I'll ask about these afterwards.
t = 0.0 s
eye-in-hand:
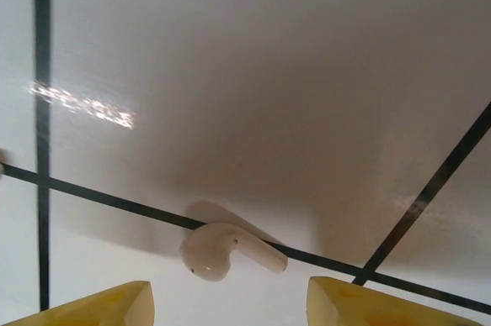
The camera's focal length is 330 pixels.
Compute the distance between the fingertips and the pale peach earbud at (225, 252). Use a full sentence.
The straight-line distance between the gripper tips and the pale peach earbud at (225, 252) is 1.2 cm.
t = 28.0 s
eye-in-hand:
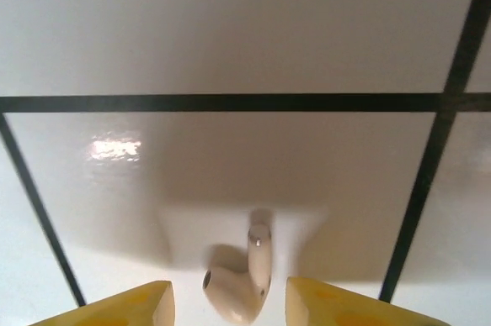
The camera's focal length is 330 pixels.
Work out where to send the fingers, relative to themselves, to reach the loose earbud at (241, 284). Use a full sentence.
From the current fingertip position, the loose earbud at (241, 284) is reached by moving 0.3 cm to the right, 0.5 cm up and 0.0 cm back.
